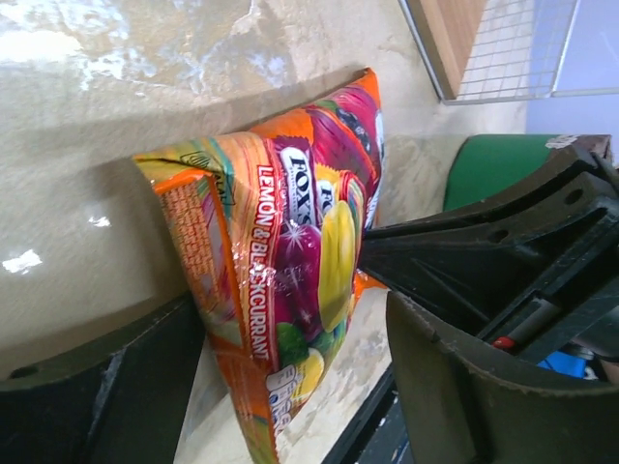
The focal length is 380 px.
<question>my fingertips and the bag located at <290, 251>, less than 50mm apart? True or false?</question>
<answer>true</answer>
